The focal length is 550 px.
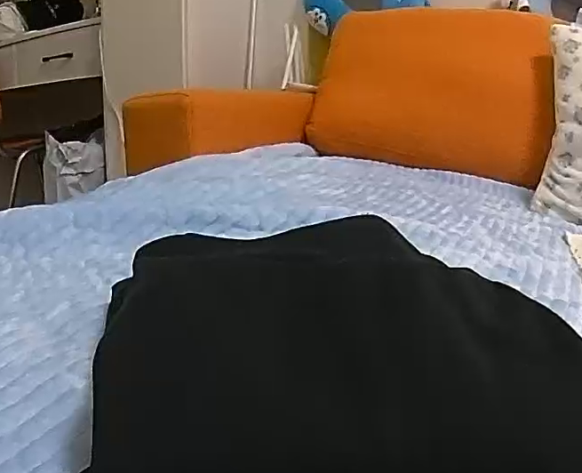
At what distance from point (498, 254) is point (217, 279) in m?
0.48

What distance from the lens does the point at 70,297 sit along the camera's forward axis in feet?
1.27

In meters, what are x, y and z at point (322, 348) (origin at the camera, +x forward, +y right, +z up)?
(0.224, 0.013, -0.046)

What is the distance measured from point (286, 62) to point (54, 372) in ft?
4.47

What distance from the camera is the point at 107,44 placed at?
138.3 centimetres

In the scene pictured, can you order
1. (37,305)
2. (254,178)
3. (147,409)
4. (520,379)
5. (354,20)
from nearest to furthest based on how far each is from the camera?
(147,409), (520,379), (37,305), (254,178), (354,20)

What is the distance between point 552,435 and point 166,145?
0.86 meters

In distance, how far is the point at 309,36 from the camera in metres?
1.50

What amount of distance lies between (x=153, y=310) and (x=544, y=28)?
113.5 centimetres

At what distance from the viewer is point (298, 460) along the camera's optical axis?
0.591 ft

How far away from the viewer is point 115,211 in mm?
595

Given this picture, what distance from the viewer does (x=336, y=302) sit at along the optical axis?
0.25 metres

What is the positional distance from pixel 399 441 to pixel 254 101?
0.95 m

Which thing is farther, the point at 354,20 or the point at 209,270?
the point at 354,20

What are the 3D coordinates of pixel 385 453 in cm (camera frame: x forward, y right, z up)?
(18.6, 3.6, -7.7)

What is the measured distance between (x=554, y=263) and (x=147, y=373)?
59.0 centimetres

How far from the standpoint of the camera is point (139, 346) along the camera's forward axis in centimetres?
21.4

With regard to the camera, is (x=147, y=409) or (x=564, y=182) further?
(x=564, y=182)

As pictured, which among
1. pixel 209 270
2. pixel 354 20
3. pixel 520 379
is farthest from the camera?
pixel 354 20

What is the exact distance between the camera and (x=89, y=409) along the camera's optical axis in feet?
0.84

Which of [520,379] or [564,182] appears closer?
[520,379]

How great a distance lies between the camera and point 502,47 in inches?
42.33

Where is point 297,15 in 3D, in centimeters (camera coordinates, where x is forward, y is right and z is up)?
(150.4, 3.7, 65.0)
